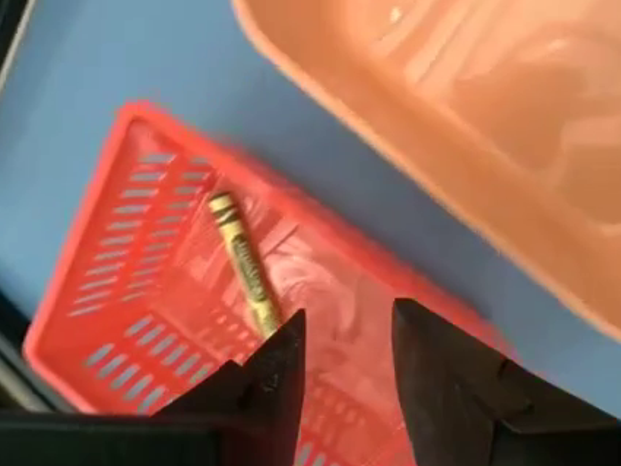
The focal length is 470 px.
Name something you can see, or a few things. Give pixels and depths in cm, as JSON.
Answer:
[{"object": "gold-brown crayon", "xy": [246, 263], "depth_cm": 19.5}, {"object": "orange tray", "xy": [523, 149], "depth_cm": 15.8}, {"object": "red basket", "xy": [143, 237], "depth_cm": 18.6}]

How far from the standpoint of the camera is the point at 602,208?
0.155m

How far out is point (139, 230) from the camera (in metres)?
0.181

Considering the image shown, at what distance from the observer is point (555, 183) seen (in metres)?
0.158

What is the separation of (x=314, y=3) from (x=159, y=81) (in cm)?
8.0

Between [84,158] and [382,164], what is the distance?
0.139 metres

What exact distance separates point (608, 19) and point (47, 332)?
8.51 inches

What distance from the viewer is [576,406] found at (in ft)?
0.201

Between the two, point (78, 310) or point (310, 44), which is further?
point (78, 310)

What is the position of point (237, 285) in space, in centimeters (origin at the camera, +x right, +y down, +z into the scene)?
(-3.2, 2.3, 20.6)

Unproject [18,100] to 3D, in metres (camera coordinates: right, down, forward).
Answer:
(-0.141, -0.064, 0.222)

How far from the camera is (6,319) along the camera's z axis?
9.77 inches

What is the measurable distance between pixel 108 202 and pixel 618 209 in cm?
16.7

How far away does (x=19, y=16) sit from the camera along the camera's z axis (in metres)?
0.209

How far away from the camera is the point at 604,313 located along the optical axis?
0.109 meters

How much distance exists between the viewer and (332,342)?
7.78 inches

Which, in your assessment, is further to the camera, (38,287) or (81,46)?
(38,287)

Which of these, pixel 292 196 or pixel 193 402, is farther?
pixel 292 196
